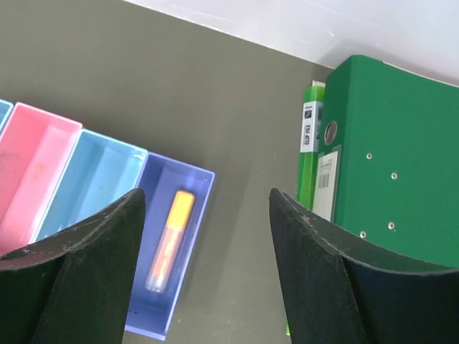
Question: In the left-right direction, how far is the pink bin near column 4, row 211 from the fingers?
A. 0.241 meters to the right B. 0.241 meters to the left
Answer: B

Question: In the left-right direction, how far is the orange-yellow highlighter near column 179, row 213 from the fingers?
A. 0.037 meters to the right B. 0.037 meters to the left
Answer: B

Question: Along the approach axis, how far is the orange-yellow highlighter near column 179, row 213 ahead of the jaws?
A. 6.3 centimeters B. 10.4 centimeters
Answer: B

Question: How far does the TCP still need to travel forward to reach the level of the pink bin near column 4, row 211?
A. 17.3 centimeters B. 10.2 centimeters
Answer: B

